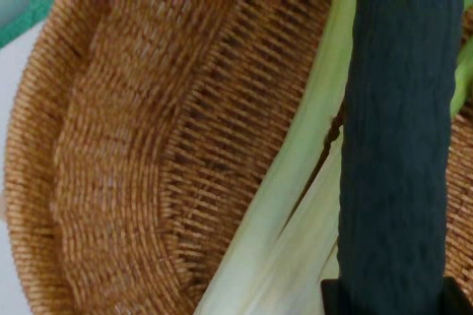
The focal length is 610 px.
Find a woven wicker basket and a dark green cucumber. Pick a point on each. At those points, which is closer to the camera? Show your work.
Woven wicker basket: pixel (153, 112), depth ≈ 30.5 cm
Dark green cucumber: pixel (406, 40), depth ≈ 17.1 cm
Comparison: 17.1 < 30.5
Closer to the camera: dark green cucumber
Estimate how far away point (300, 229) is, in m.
0.274
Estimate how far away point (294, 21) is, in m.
0.307
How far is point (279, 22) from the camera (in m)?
0.307
